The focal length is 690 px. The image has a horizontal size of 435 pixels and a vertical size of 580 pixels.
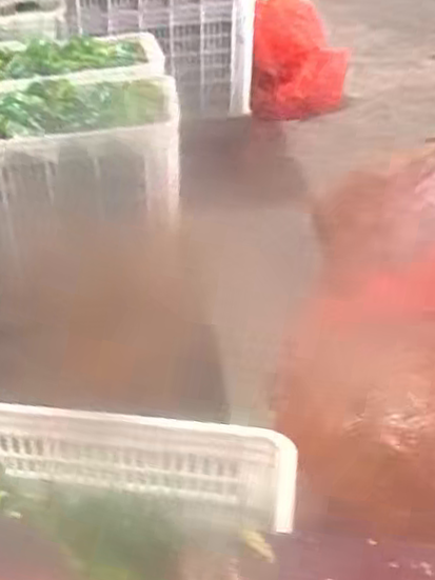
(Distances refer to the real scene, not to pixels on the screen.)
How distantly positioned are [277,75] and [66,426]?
2.014 m

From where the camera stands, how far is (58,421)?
80.4 cm

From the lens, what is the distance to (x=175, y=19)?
1939mm

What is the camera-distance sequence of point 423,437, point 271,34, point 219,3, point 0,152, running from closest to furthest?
point 423,437, point 0,152, point 219,3, point 271,34

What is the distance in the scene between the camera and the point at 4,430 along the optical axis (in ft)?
2.693

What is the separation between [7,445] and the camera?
2.759 feet

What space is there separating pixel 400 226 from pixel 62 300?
2.256 ft

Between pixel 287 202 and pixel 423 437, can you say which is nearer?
pixel 423 437

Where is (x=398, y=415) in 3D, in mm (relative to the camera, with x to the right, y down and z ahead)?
(207, 148, 832)

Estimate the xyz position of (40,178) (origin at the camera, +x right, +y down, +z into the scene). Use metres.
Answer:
(-0.293, -0.180, 1.177)

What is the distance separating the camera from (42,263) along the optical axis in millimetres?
1236

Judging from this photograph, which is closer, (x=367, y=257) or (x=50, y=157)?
(x=50, y=157)

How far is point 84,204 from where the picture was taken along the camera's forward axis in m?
1.202

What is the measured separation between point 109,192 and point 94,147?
72 millimetres

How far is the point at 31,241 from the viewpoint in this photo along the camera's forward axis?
1223 mm

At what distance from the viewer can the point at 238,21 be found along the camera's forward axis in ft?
6.696

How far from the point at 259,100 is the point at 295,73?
0.147m

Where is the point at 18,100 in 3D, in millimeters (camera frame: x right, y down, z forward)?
(-365, -338, 1324)

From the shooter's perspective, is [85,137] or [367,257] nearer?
[85,137]

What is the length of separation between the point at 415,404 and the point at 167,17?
1.384m

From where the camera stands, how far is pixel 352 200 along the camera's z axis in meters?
1.717

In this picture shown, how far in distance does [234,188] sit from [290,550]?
5.256 feet

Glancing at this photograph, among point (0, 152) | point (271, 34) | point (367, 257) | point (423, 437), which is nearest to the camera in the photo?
point (423, 437)
